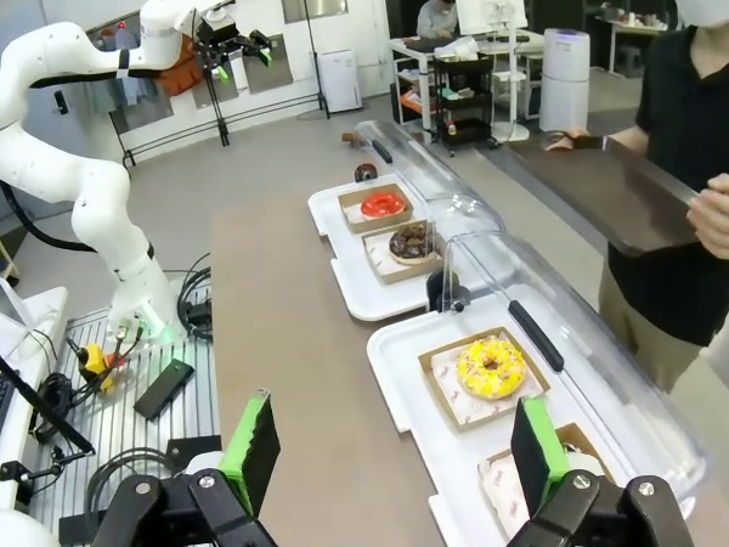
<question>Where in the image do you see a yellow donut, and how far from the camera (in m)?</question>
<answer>(490, 366), 0.60 m</answer>
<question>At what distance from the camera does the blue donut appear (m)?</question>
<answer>There isn't a blue donut in this view.</answer>
